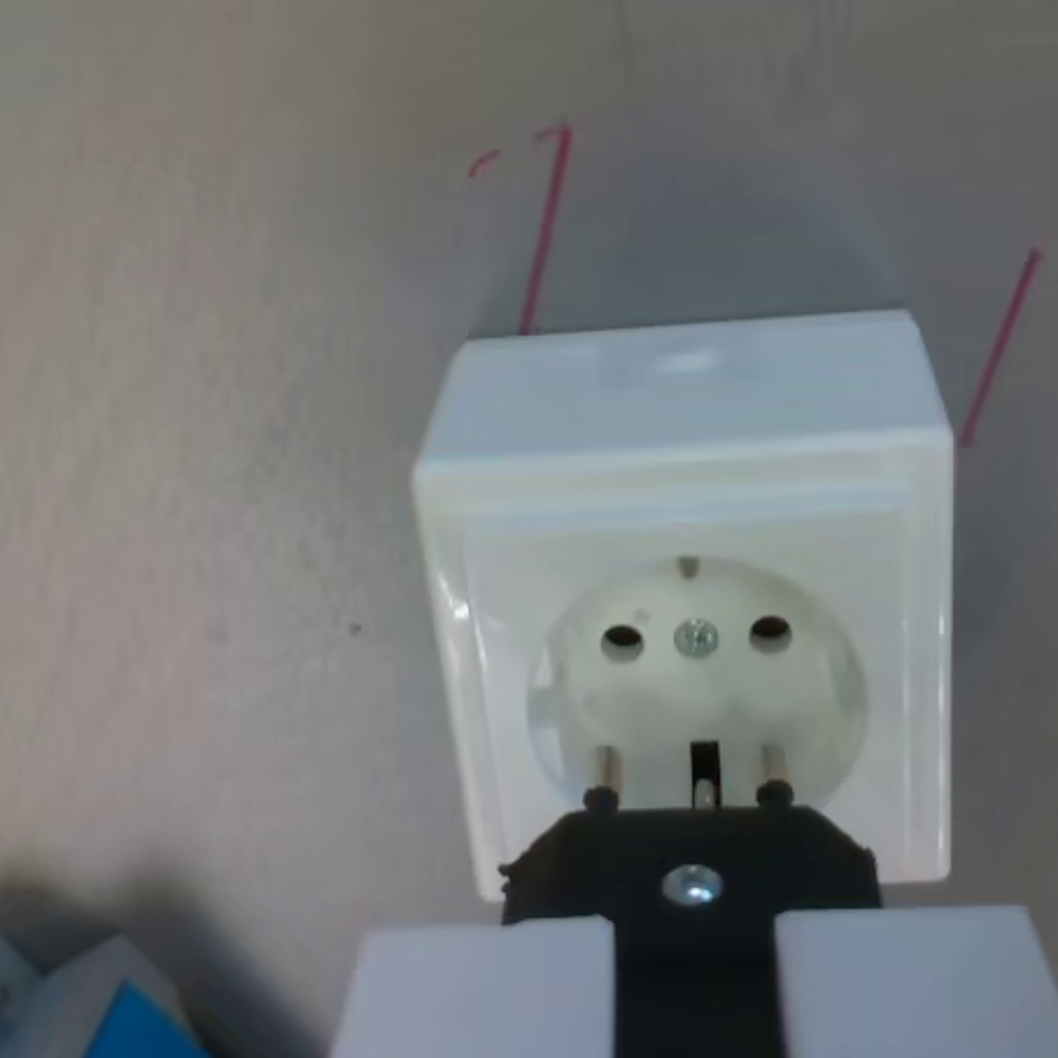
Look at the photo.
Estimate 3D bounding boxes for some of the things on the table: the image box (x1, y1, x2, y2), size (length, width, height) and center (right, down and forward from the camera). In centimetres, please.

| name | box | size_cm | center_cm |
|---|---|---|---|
| white power socket | [415, 312, 953, 900] | [5.9, 5.8, 5.2] | [2.2, 0.7, 18.2] |

